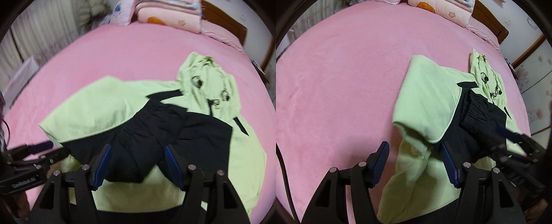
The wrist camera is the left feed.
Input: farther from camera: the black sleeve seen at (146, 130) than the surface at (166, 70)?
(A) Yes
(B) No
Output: (B) No
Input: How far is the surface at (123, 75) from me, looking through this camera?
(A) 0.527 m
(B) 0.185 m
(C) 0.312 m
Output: (C) 0.312 m
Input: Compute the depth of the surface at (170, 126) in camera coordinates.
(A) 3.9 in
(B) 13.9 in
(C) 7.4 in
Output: (C) 7.4 in
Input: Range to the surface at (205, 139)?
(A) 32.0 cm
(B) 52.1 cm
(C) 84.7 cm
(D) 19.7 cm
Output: (D) 19.7 cm
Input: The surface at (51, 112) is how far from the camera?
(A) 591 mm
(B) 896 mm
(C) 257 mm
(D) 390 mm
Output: (C) 257 mm
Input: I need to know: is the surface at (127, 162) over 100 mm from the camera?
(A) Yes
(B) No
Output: (A) Yes
